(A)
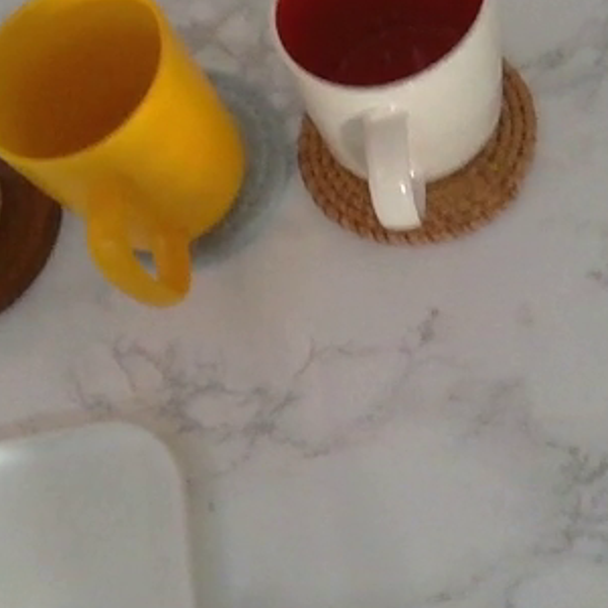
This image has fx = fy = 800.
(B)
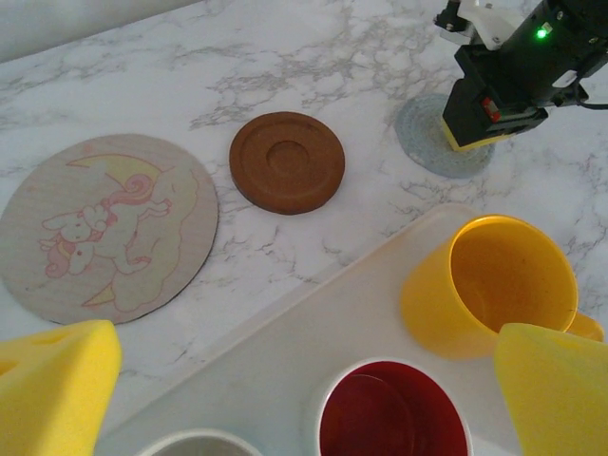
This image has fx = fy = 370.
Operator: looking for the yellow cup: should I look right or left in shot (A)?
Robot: left
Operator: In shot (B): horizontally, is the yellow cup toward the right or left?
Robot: right
